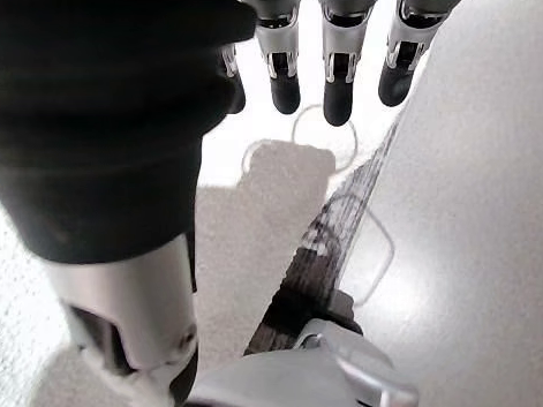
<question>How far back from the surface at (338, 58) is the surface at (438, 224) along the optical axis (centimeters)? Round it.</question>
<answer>Approx. 49 centimetres</answer>
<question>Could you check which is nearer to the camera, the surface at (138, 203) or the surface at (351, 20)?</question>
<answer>The surface at (138, 203)</answer>
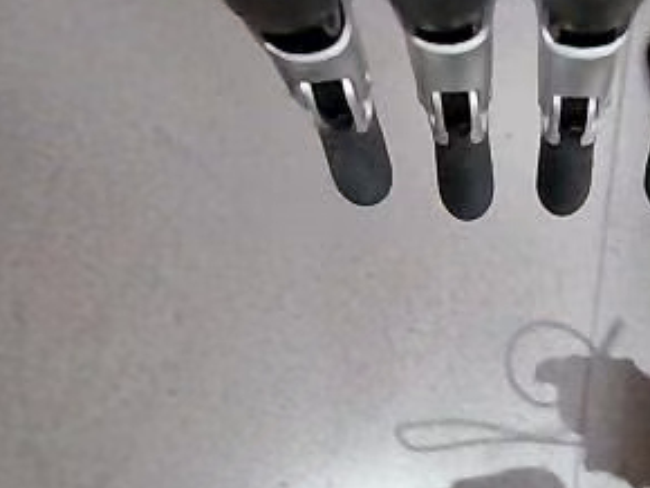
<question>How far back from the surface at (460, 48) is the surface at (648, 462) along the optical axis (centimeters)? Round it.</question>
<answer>Approx. 36 centimetres</answer>
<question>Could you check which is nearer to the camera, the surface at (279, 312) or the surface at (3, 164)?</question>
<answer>The surface at (279, 312)</answer>
